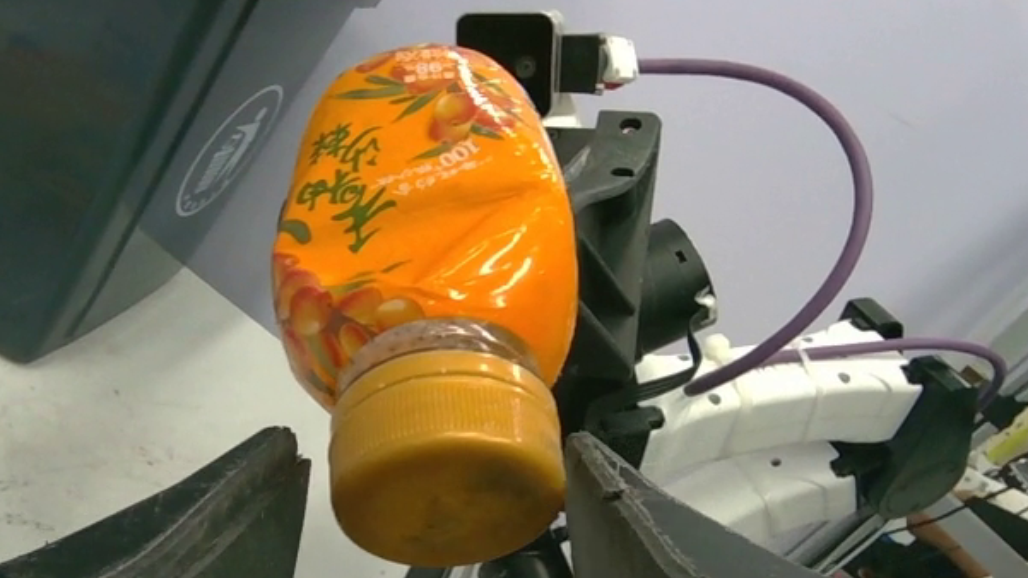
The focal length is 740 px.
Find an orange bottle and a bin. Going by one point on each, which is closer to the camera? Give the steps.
Orange bottle: at (425, 269), depth ~ 13.8 cm
Bin: at (48, 84), depth ~ 44.1 cm
Comparison: 13.8 < 44.1
Closer: orange bottle
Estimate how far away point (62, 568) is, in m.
0.08
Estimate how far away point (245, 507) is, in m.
0.11
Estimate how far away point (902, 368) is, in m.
0.42
